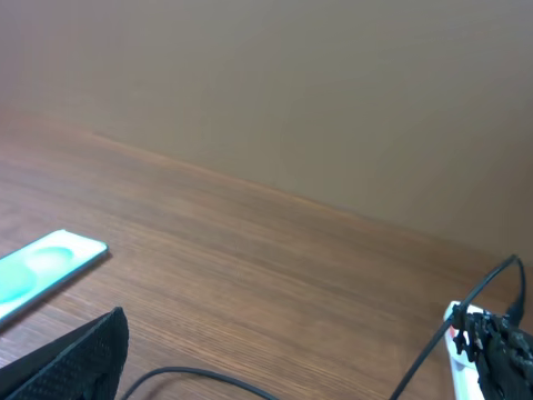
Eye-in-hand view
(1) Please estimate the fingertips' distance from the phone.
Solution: 34.1 cm
